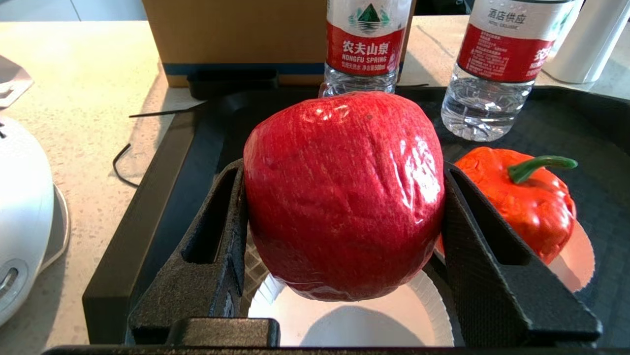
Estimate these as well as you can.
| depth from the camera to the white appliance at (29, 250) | 16.9 cm |
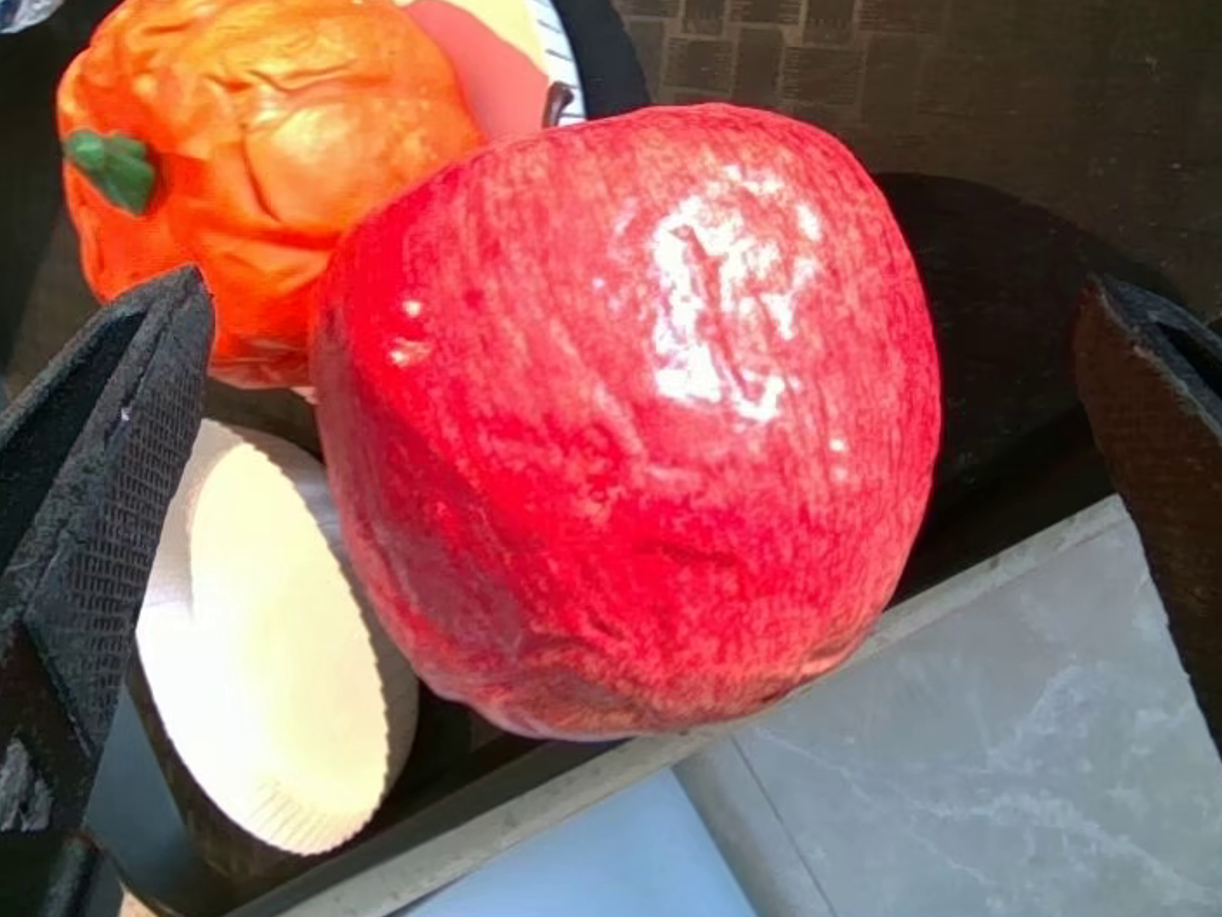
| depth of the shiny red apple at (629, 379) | 11.3 cm |
